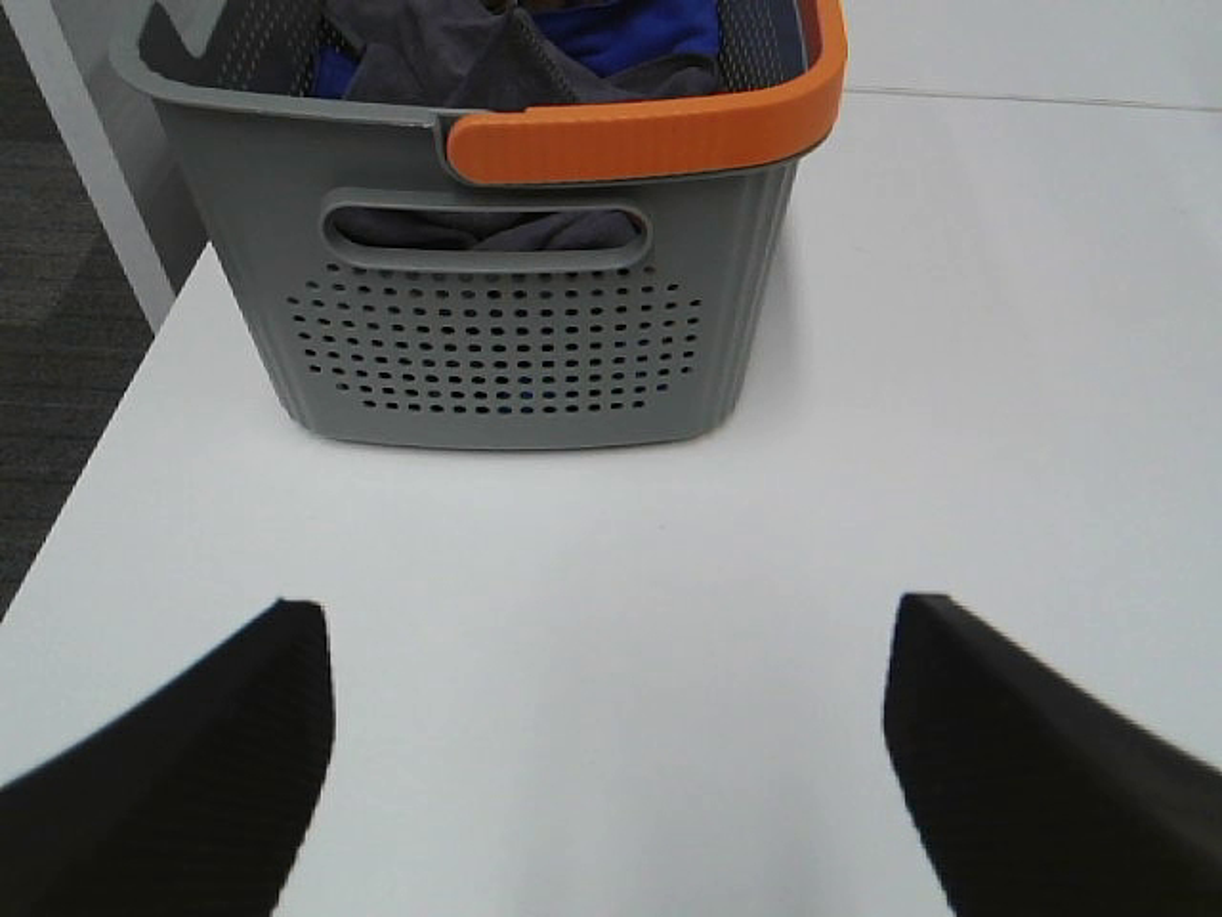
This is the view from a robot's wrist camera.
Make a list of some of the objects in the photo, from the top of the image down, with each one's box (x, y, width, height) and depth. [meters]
1. gray plastic laundry basket: [111, 0, 731, 449], 0.400 m
2. dark gray cloth: [328, 0, 390, 252], 0.520 m
3. blue cloth: [311, 46, 48, 53], 0.545 m

